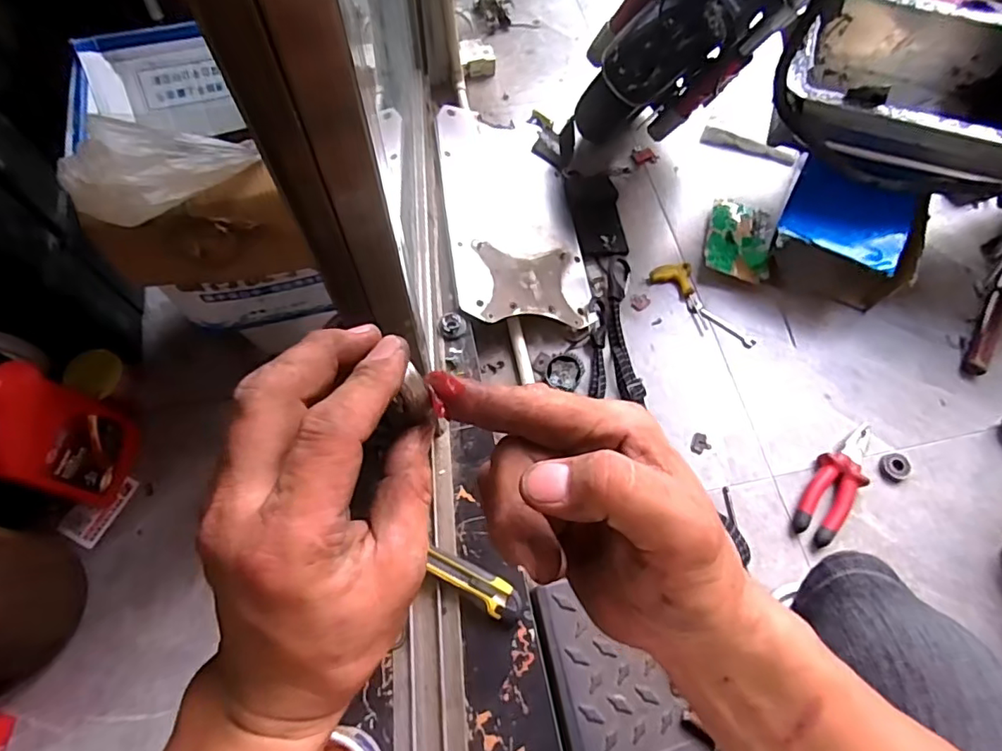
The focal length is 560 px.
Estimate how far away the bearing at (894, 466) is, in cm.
80.2
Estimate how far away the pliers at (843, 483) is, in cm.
78.3
